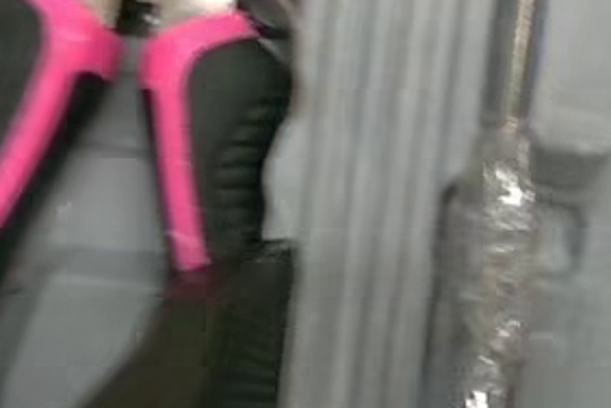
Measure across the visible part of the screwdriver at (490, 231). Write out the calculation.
Physical size ≈ 1.5 cm
Opposite edges: (449, 227), (535, 237)
Apparent size = √((535 − 449)² + (237 − 227)²) = 87 px
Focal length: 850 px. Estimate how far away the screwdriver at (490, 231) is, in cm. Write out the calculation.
Distance = focal length × physical size ÷ apparent size = 850 × 1.5 ÷ 87 = 14.7 cm
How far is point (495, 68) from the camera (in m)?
0.138
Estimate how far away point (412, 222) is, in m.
0.132
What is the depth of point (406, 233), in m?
0.132
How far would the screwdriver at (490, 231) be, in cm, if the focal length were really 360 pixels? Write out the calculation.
Distance = focal length × physical size ÷ apparent size = 360 × 1.5 ÷ 87 = 6.2 cm
